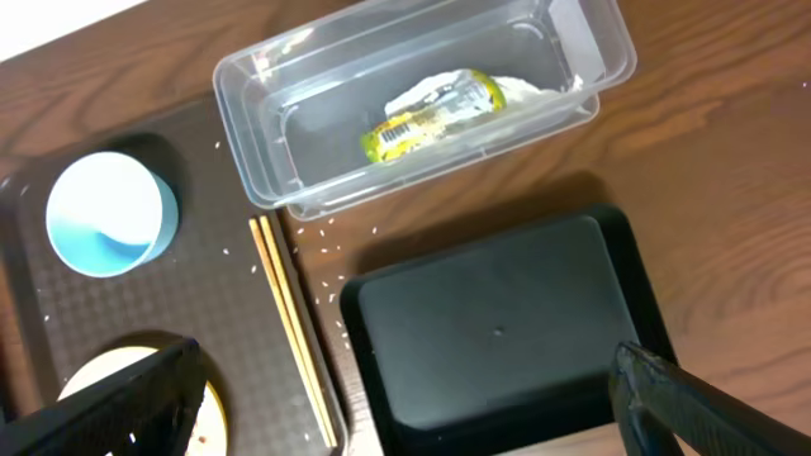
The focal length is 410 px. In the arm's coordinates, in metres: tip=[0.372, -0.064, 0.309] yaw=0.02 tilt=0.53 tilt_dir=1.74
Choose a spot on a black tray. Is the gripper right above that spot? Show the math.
Black tray: at (488, 323)
Where the gripper would land: (429, 292)
Gap right in the image ≈ 0.057 m
Gap up in the image ≈ -0.029 m
Image right, in the arm's axes = (cos(yaw), sin(yaw)) = (cos(0.02), sin(0.02)) = (1.000, 0.020)
Image up, in the arm's axes = (-sin(yaw), cos(yaw)) = (-0.020, 1.000)
Move = gap right * image right + gap up * image up = 0.057 * (1.000, 0.020) + (-0.029) * (-0.020, 1.000) = (0.058, -0.028) m
Goal = tip + move = (0.372, -0.064) + (0.058, -0.028) = (0.430, -0.092) m
Length of the move = sqrt(0.058^2 + (-0.028)^2) = 0.064 m
Lined up (within 0.02 m)? 0.064 >= 0.02, so no
